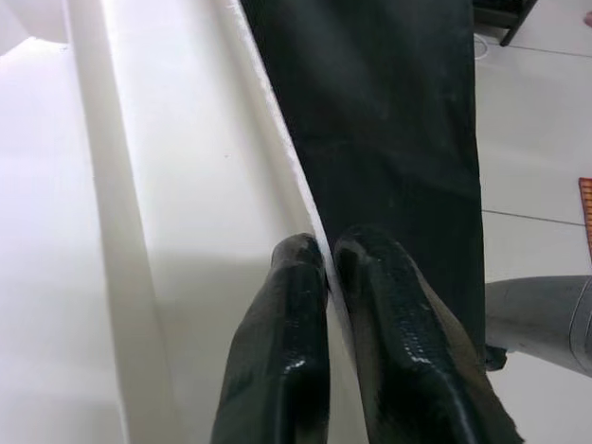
Query: Of the surface at (536, 347) and the surface at (401, 318), is the latter farther from the camera?
Result: no
Query: what is distance of the surface at (128, 17) to the camera
No need to be exact.
Result: approximately 177mm
Query: Say the depth of the surface at (538, 345). No need to be exact.
Result: approximately 406mm
Query: Is the separation between the surface at (396, 285) and the camera under 100mm?
Result: yes
Query: What's the range from the camera to the surface at (40, 77)? No need to be exact.
Result: approximately 169mm
Query: Need depth of the surface at (126, 12) from the camera. No need to be exact.
Result: approximately 178mm
Query: In three-dimensional space, how far apart are the surface at (401, 318) and the surface at (396, 285)? No need to be exact.
Result: approximately 7mm
Query: Calculate the distance from the surface at (126, 12) to the surface at (40, 77). No need to be exact.
Result: approximately 48mm
